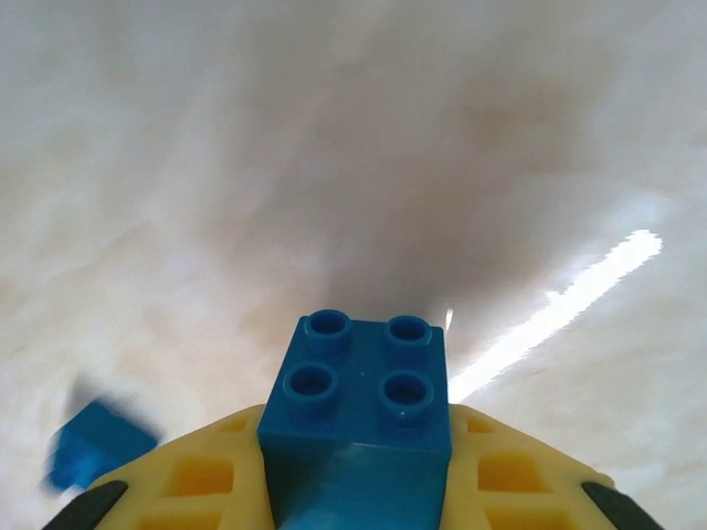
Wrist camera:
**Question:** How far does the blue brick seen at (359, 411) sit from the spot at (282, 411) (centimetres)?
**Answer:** 1.3 centimetres

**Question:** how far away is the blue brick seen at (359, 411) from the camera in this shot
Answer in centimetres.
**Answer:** 7.1 centimetres

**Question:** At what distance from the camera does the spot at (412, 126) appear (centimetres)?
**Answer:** 10.0 centimetres

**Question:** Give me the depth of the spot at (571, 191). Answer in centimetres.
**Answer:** 9.6 centimetres

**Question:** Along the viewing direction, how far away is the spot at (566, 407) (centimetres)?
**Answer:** 11.9 centimetres

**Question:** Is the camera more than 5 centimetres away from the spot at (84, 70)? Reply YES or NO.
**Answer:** YES

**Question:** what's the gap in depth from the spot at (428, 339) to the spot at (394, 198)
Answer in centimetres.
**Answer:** 2.7 centimetres

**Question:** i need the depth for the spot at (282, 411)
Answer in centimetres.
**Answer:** 7.2 centimetres

